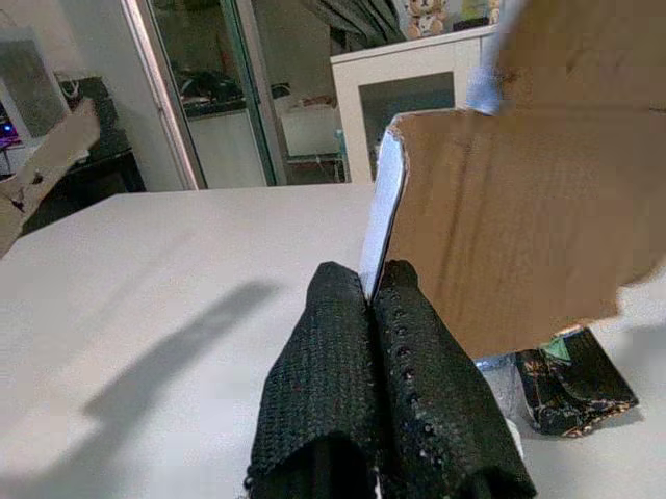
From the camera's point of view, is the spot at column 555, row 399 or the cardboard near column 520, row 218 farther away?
the spot at column 555, row 399
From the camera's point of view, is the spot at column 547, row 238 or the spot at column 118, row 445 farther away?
the spot at column 118, row 445
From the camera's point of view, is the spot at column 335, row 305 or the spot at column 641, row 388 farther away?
the spot at column 641, row 388
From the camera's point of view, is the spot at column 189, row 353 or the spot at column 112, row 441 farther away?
the spot at column 189, row 353
